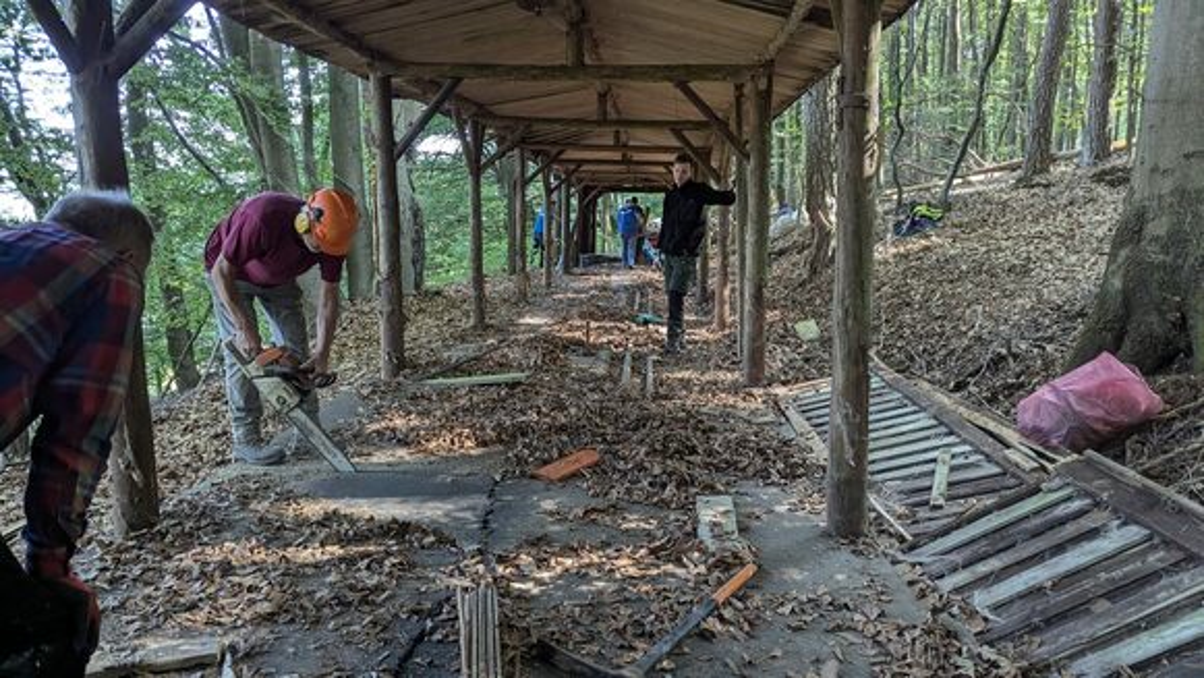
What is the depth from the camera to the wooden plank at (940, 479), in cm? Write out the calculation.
Opposite edges: (946, 449), (936, 508)
Physical span across the line of sight ≈ 36.3 cm
Apparent span = √((946 - 936)² + (508 - 449)²) = 60 px
Focal length ≈ 800 px
Depth = focal length · physical span / apparent span = 800 · 36.3 / 60 = 484.0 cm
